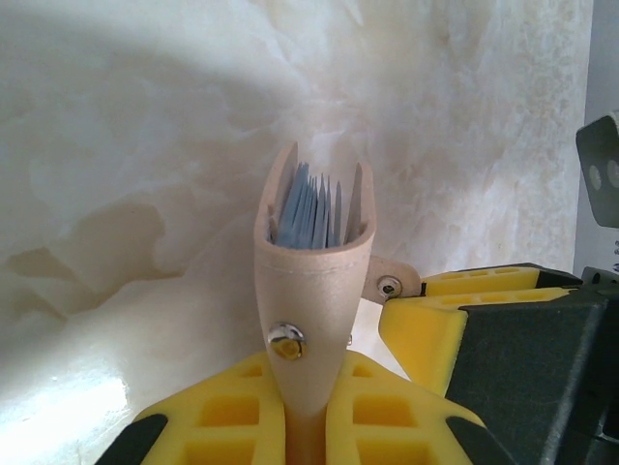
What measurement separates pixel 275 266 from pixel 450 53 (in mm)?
226

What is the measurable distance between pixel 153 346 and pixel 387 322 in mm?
85

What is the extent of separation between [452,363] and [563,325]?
0.03 m

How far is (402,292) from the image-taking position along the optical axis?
0.16 meters

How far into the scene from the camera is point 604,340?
10.8 cm

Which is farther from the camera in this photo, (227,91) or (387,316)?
(387,316)

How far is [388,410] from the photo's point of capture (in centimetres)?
6.9

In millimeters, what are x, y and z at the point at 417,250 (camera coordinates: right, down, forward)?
(68, 9, 225)

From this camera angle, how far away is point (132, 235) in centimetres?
11.1

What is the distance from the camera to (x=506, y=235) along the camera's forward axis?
0.33 meters

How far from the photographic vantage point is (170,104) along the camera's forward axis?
0.378 feet

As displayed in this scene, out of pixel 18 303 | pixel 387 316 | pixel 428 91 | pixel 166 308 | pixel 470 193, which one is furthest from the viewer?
pixel 470 193

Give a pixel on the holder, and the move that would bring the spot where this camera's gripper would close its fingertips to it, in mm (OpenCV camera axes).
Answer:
(309, 281), offset (0, -27, -35)

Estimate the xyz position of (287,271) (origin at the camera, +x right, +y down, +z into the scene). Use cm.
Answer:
(-0.2, 0.5, 5.8)

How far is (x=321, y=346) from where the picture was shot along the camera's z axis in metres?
0.06

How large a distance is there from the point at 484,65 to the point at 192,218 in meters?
0.24

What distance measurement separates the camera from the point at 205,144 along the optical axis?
0.12 meters

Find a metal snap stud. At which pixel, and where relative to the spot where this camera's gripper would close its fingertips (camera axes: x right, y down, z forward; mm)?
(288, 341), offset (-3, -17, -32)

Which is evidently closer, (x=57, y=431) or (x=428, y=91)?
(x=57, y=431)
